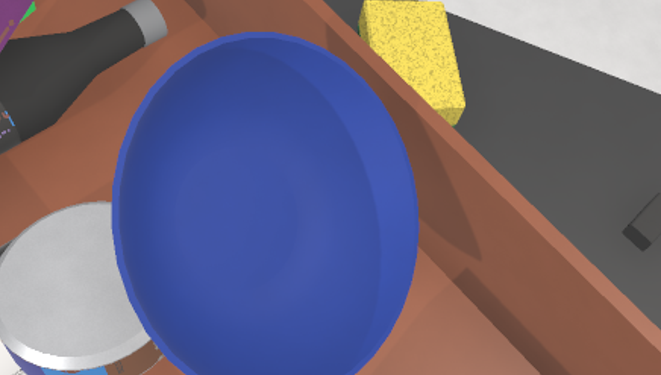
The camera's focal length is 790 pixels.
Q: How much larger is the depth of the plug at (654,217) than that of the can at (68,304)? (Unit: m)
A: 0.177
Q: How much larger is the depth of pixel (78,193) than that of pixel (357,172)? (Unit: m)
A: 0.084
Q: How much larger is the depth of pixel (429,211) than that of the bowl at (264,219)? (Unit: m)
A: 0.077
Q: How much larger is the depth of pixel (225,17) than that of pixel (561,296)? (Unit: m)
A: 0.127
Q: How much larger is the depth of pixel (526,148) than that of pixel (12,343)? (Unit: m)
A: 0.217
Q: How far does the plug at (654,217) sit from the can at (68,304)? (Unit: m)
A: 0.387
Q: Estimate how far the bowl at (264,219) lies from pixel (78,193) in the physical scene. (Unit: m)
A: 0.162
